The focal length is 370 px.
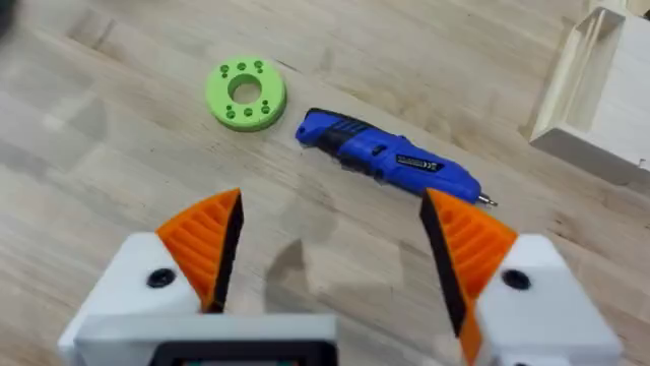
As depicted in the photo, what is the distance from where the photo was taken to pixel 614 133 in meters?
0.40

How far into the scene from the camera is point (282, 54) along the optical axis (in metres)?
0.46

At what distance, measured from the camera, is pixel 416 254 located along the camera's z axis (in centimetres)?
40.2

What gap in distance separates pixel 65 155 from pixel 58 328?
0.593ft

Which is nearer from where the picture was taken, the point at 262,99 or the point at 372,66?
the point at 262,99

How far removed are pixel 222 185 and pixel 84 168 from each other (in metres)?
0.15

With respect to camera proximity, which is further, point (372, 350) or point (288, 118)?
point (288, 118)

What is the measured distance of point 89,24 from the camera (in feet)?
1.48

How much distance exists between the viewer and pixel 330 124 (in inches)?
15.55

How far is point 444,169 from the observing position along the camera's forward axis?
0.38 m

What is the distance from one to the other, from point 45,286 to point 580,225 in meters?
0.58

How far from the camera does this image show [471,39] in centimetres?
47.8

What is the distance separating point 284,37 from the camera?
462mm

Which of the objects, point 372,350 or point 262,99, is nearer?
point 372,350

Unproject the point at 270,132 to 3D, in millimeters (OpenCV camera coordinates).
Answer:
(-68, -51, 429)

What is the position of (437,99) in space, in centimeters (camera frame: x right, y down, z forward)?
(13.1, -9.5, 45.2)

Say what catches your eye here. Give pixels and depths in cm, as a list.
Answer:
- screwdriver (386, 162): 38.6 cm

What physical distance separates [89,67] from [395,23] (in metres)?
0.38
